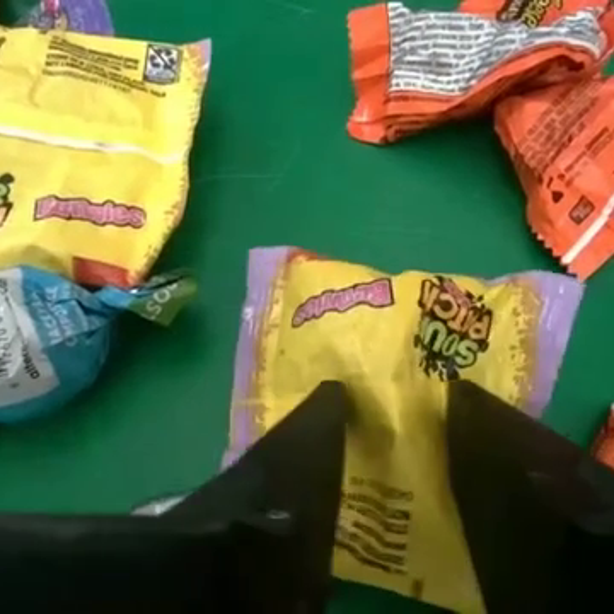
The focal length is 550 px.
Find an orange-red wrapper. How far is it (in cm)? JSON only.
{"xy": [440, 60], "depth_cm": 15.2}
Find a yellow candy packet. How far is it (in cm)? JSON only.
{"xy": [16, 167], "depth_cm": 12.9}
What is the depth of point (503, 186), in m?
0.16
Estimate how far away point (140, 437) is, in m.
0.12
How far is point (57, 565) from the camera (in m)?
0.04
